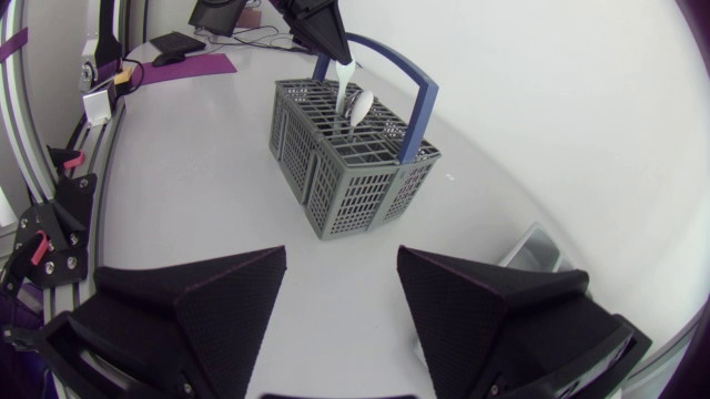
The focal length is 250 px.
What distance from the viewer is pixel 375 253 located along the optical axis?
1.030 feet

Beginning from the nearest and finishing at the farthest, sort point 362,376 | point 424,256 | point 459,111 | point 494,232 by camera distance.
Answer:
point 424,256 → point 362,376 → point 494,232 → point 459,111

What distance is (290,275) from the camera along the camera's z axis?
0.26 m

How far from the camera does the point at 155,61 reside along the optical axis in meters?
0.57

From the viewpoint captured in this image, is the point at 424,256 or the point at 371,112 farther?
the point at 371,112

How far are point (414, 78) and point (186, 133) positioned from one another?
0.39 metres

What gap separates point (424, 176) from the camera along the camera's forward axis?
307 millimetres

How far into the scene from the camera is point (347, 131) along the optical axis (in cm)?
28.2

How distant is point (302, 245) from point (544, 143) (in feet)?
2.19

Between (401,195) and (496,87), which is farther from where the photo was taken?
(496,87)

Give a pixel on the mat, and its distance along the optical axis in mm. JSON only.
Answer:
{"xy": [191, 64], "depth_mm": 636}

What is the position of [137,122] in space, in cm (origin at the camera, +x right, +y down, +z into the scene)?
(-42.4, -13.1, 37.1)

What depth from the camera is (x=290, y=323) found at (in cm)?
21.9

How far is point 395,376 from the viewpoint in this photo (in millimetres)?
197

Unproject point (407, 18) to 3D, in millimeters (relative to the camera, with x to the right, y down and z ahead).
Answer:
(234, -632, 772)

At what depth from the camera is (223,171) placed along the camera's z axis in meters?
0.35

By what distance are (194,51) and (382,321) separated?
3.443 ft

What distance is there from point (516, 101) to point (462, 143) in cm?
21.6
